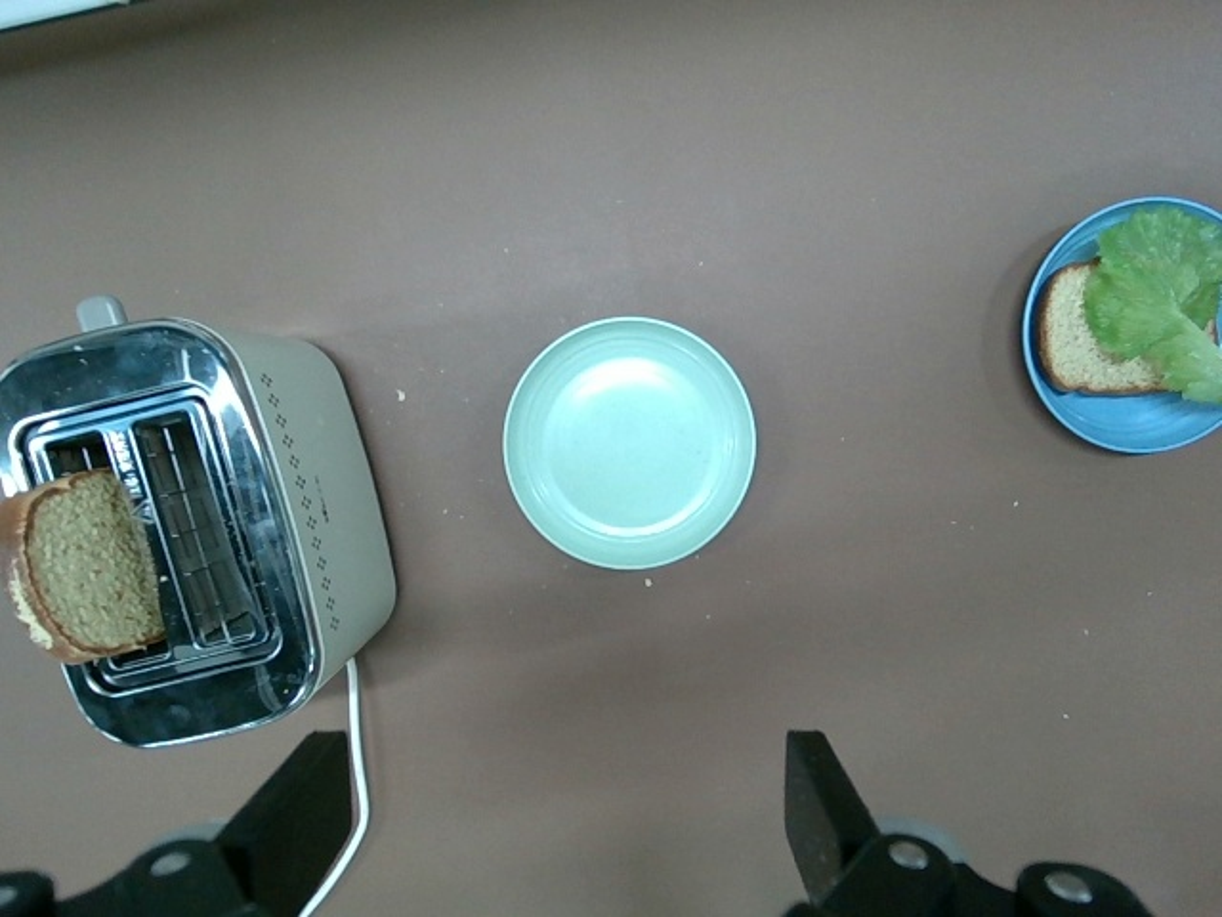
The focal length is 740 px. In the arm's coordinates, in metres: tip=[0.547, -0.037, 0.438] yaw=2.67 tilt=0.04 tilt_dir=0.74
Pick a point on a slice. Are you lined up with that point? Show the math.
Slice: at (79, 572)
Spot straight below the gripper: (612, 477)
Offset right in the image: about -0.292 m
Offset up in the image: about -0.021 m
Image right, in the arm's axes = (cos(yaw), sin(yaw)) = (cos(2.67), sin(2.67)) = (-0.891, 0.454)
Image up, in the arm's axes = (-sin(yaw), cos(yaw)) = (-0.454, -0.891)
Move = offset right * image right + offset up * image up = -0.292 * (-0.891, 0.454) + (-0.021) * (-0.454, -0.891) = (0.270, -0.114) m
New position = tip + move = (0.547, -0.037) + (0.270, -0.114) = (0.817, -0.151) m
Length of the move = sqrt(0.270^2 + (-0.114)^2) = 0.293 m
Lined up (within 0.02 m)? 0.293 >= 0.02, so no
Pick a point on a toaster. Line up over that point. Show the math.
Toaster: at (226, 430)
Spot straight below the gripper: (612, 477)
Offset right in the image: about -0.216 m
Offset up in the image: about 0.055 m
Image right, in the arm's axes = (cos(yaw), sin(yaw)) = (cos(2.67), sin(2.67)) = (-0.891, 0.454)
Image up, in the arm's axes = (-sin(yaw), cos(yaw)) = (-0.454, -0.891)
Move = offset right * image right + offset up * image up = -0.216 * (-0.891, 0.454) + 0.055 * (-0.454, -0.891) = (0.167, -0.147) m
New position = tip + move = (0.547, -0.037) + (0.167, -0.147) = (0.714, -0.184) m
Length of the move = sqrt(0.167^2 + (-0.147)^2) = 0.222 m
Lined up to begin with (within 0.02 m)? 0.222 >= 0.02, so no
